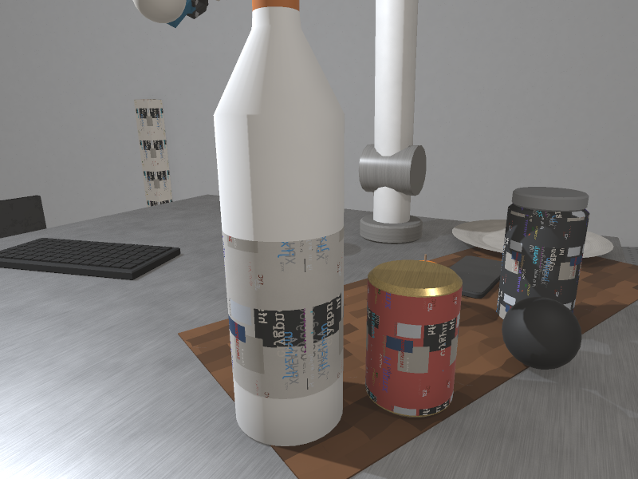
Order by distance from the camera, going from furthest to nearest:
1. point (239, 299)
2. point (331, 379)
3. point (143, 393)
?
point (143, 393), point (331, 379), point (239, 299)

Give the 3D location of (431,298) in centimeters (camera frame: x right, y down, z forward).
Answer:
(8.1, 4.2, 30.8)

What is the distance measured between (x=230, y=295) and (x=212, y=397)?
0.405ft

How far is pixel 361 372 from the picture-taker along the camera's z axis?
402 millimetres

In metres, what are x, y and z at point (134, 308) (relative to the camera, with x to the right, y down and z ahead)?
(-0.236, 0.088, 0.547)

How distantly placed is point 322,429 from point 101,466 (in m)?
0.156

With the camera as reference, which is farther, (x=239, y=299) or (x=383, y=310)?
(x=383, y=310)

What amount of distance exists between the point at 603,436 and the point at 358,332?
234mm

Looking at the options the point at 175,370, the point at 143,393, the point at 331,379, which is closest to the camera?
the point at 331,379

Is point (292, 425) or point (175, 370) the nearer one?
point (292, 425)

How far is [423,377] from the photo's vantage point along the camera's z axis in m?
0.326

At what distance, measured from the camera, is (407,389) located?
12.98 inches

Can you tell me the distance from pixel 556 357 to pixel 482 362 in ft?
0.217

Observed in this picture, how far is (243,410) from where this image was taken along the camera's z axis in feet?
1.050

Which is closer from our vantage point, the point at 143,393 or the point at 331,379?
the point at 331,379

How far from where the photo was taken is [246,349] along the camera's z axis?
0.983ft

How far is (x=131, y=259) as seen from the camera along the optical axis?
0.684 m

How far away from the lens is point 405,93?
759mm

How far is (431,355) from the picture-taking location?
0.321m

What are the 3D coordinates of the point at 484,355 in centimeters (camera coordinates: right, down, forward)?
(16.5, 11.6, 42.7)

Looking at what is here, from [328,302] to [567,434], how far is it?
21.0 cm

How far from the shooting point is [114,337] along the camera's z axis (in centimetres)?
47.5

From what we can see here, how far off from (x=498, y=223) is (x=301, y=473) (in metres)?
0.750
